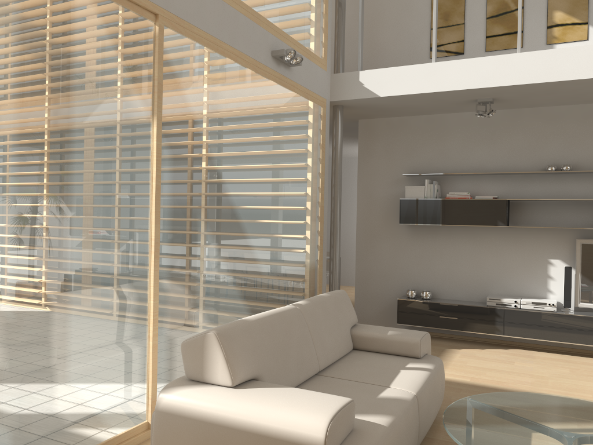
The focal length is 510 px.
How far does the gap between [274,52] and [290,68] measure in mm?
375

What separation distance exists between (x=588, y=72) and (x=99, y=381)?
4653mm

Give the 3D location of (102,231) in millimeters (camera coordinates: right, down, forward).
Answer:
(-1084, 50, 2874)

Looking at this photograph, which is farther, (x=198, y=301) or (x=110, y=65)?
(x=198, y=301)

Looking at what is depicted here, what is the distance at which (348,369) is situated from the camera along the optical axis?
3.33 m

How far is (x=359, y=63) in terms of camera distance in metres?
5.59

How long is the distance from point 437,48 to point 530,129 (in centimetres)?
148

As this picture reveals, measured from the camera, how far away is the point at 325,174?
562cm

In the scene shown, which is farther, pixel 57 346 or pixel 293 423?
pixel 57 346

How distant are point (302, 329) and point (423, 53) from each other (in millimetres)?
4456

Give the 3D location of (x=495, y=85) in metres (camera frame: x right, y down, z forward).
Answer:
(1.91, -1.32, 4.93)

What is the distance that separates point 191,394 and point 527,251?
4.62 meters

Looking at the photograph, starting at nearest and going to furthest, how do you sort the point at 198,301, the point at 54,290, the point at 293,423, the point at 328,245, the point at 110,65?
the point at 293,423 → the point at 54,290 → the point at 110,65 → the point at 198,301 → the point at 328,245

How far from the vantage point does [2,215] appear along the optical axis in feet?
7.70

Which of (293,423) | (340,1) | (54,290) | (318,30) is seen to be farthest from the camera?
(340,1)

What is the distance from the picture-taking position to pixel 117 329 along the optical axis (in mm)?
2993

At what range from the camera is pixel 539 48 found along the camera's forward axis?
5758 millimetres

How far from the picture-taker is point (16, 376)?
95.4 inches

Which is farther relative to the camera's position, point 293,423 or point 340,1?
point 340,1

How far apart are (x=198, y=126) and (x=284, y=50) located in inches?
51.7

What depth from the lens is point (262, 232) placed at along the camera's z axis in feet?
14.5

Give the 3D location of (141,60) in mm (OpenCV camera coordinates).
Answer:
(-939, -982, 3115)

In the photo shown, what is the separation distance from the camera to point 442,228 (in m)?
6.23
